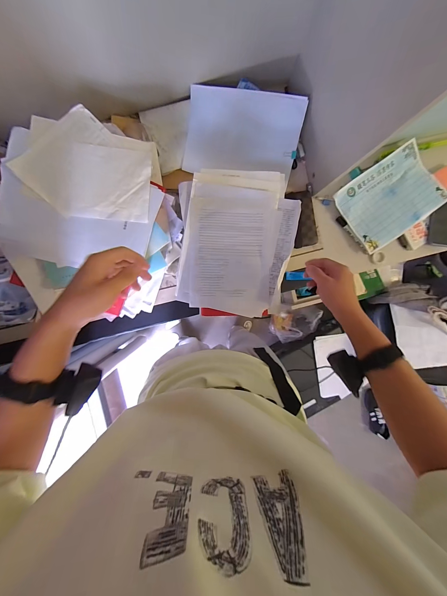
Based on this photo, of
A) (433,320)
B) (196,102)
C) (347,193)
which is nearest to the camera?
(196,102)

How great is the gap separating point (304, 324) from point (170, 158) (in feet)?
3.72

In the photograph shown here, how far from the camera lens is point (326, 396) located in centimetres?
125.4

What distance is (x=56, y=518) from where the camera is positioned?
0.23 m

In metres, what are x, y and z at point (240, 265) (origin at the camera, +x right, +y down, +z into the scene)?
(0.041, -0.084, 0.603)

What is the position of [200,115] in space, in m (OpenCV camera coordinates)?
(-0.062, -0.478, 0.612)

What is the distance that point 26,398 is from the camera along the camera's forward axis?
0.938 ft

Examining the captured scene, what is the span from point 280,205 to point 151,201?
0.31 metres

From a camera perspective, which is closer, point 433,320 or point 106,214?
point 106,214

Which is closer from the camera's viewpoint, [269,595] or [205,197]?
[269,595]

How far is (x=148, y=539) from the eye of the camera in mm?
198

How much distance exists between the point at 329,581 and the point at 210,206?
604 millimetres

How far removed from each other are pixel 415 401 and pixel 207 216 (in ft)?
1.72

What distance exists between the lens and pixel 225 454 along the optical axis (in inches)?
11.76

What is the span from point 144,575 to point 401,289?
129.8 cm

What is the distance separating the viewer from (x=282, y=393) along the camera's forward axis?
1.618ft

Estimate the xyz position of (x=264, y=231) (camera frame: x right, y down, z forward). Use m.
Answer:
(0.100, -0.168, 0.598)

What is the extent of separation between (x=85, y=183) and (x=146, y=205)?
0.456 feet

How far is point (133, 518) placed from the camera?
0.21m

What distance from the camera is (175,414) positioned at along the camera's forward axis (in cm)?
34.9

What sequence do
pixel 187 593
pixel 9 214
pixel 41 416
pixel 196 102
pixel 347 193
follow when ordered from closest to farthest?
1. pixel 187 593
2. pixel 41 416
3. pixel 9 214
4. pixel 196 102
5. pixel 347 193

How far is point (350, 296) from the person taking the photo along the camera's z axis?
1.405 feet

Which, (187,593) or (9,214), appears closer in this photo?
(187,593)
